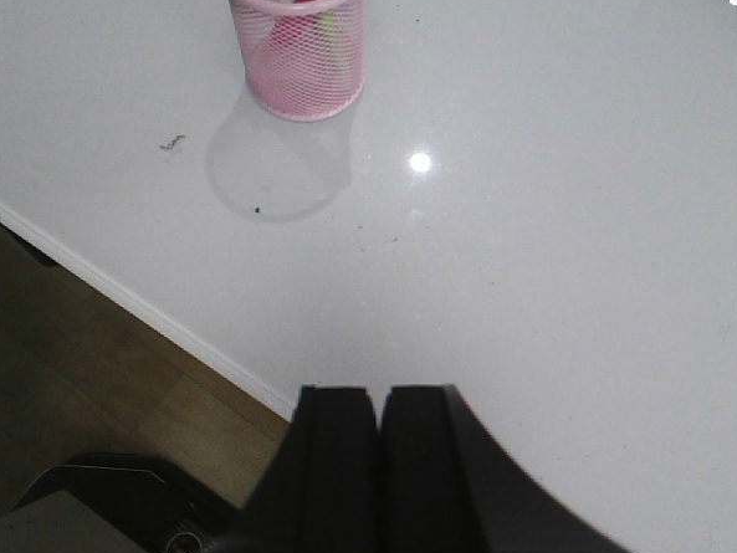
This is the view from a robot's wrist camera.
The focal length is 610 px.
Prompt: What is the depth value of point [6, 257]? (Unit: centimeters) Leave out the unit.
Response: 123.8

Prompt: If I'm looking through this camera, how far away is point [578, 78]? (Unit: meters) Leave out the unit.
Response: 0.425

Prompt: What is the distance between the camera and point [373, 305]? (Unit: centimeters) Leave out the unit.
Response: 36.1

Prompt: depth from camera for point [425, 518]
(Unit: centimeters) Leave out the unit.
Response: 8.3

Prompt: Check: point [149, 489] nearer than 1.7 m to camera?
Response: yes

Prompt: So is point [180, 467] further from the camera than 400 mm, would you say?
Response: yes

